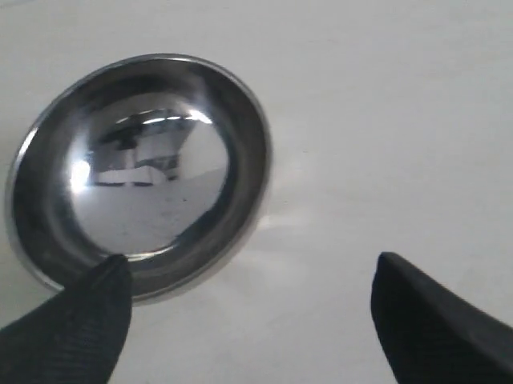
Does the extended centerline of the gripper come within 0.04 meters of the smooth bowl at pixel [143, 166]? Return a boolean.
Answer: False
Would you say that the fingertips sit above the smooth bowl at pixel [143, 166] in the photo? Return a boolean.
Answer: False.
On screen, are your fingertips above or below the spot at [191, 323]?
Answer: The fingertips appear above the spot at [191, 323] in the 2D image.
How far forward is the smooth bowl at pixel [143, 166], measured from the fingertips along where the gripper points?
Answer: Close to 4.5 inches.
